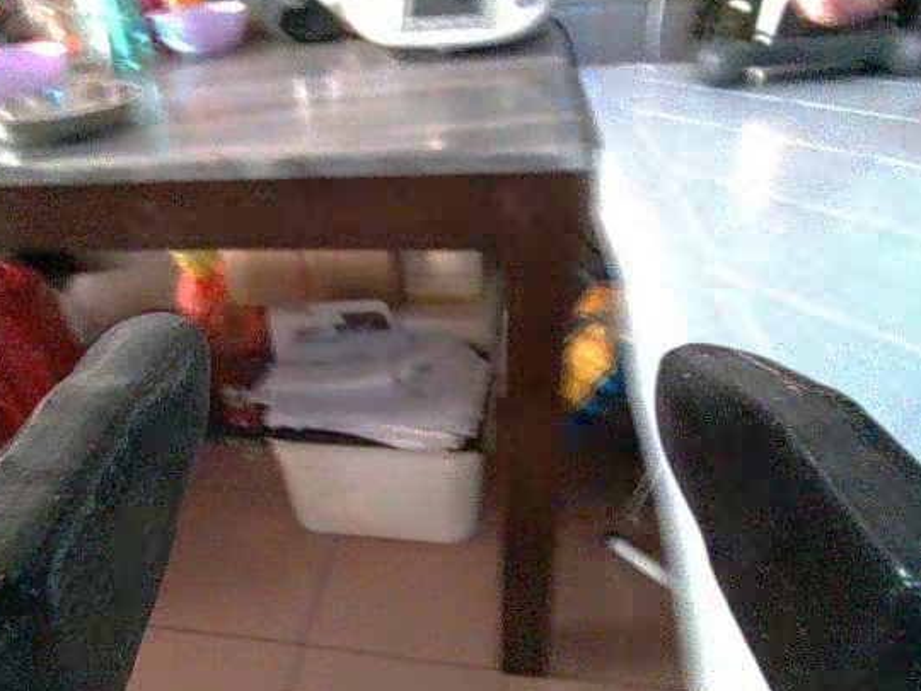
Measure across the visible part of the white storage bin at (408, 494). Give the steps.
Physical span ≈ 29.9 cm
Edge pixels: (285, 486), (481, 499)
Apparent span = sqrt((481 - 285)^2 + (499 - 486)^2) = 196 px
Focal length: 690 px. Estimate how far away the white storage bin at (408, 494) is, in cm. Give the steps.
Distance = focal length * physical span / apparent span = 690 * 29.9 / 196 = 105.3 cm
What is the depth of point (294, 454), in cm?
101.3
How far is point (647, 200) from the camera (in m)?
0.390
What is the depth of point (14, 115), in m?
0.672
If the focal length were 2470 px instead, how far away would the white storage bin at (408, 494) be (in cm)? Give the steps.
Distance = focal length * physical span / apparent span = 2470 * 29.9 / 196 = 376.8 cm
